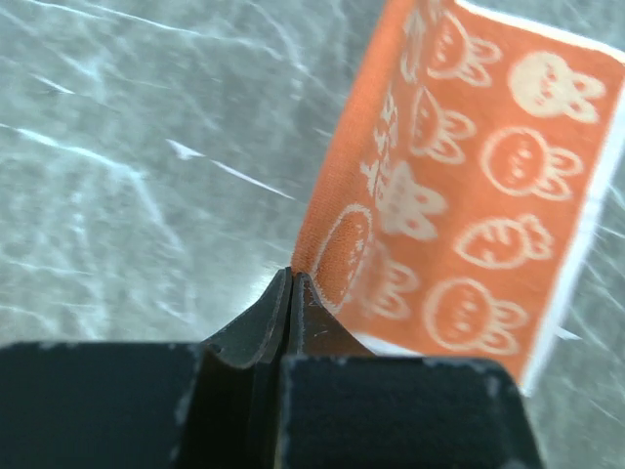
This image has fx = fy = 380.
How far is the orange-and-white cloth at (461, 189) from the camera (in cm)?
27.8
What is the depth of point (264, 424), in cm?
6.0
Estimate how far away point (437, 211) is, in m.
0.267
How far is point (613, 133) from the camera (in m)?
0.274
